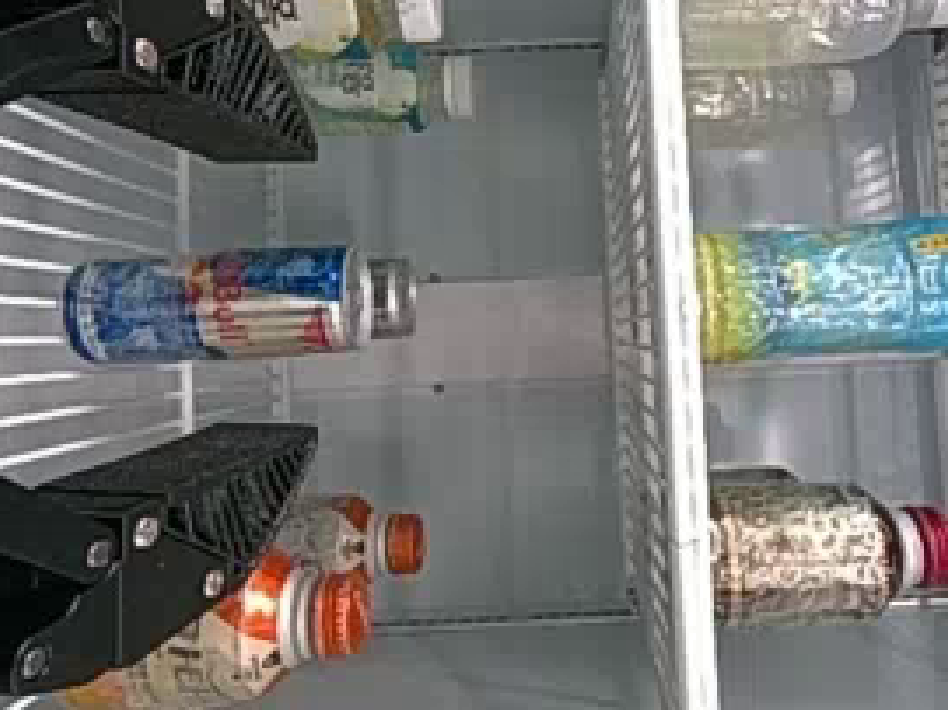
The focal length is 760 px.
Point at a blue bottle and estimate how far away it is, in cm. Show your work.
Location: (904, 285)
Opposite edges: (890, 227), (898, 349)
Apparent span = sqrt((898 - 890)^2 + (349 - 227)^2) = 122 px
True span: about 5.7 cm
Distance = focal length * true span / apparent span = 760 * 5.7 / 122 = 35.5 cm
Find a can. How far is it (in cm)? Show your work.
Location: (239, 302)
Opposite edges: (214, 258), (221, 359)
Apparent span = sqrt((221 - 214)^2 + (359 - 258)^2) = 101 px
True span: about 4.8 cm
Distance = focal length * true span / apparent span = 760 * 4.8 / 101 = 36.1 cm
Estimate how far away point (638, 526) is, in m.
0.55
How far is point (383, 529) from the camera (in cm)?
48.1
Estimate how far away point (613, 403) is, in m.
0.64
